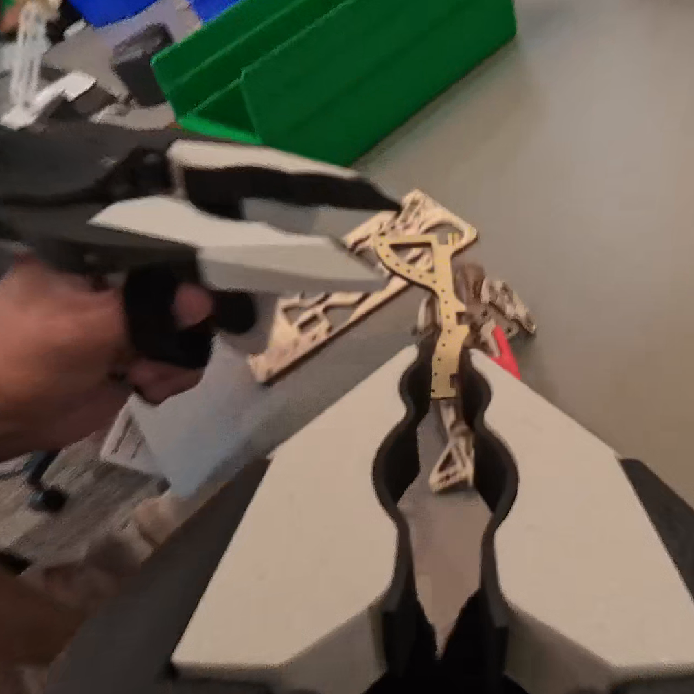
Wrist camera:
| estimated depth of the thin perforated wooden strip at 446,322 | 15 centimeters |
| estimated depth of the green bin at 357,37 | 46 centimeters |
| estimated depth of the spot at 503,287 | 28 centimeters |
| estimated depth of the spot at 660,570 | 7 centimeters |
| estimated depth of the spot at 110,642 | 7 centimeters |
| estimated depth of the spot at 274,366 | 36 centimeters |
